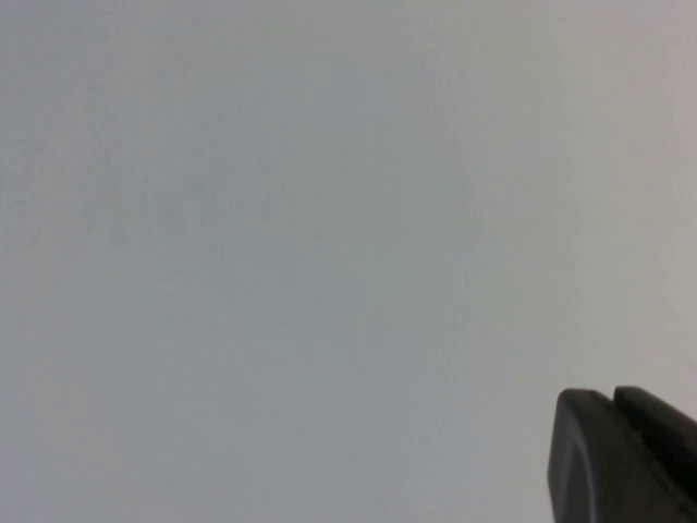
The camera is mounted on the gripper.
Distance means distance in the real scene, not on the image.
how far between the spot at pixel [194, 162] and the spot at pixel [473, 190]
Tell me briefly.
It's about 0.175 m.
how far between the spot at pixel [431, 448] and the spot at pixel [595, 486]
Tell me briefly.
It's about 0.358 m.
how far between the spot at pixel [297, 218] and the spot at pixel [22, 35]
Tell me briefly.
It's about 0.203 m.
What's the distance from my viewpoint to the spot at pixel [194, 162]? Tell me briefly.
The spot at pixel [194, 162] sits about 0.412 m away.
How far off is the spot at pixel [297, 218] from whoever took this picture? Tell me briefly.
That's 0.414 m.
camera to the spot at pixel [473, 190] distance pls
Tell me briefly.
Looks like 0.411 m.
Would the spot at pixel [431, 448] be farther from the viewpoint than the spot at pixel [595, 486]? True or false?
true
